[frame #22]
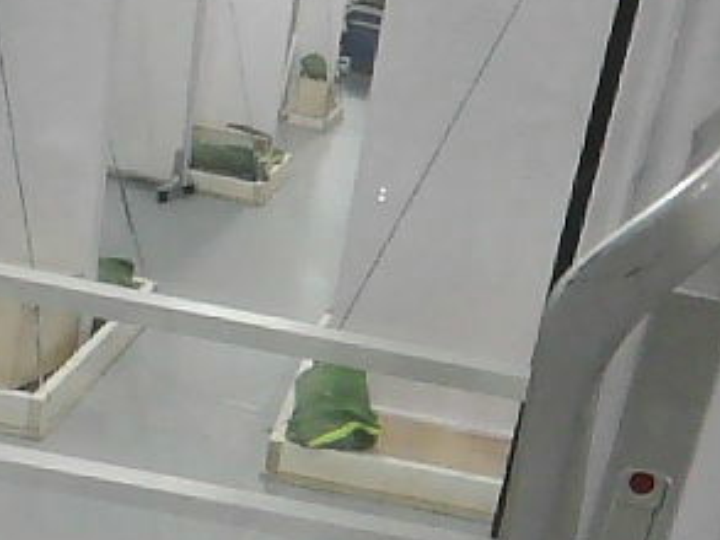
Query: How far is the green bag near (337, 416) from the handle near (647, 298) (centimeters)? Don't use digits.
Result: thirteen centimetres
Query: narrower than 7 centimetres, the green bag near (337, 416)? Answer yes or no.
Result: yes
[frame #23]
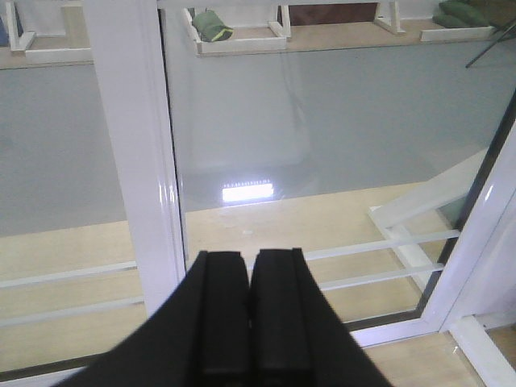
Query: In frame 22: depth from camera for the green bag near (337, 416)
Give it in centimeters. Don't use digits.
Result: forty-three centimetres
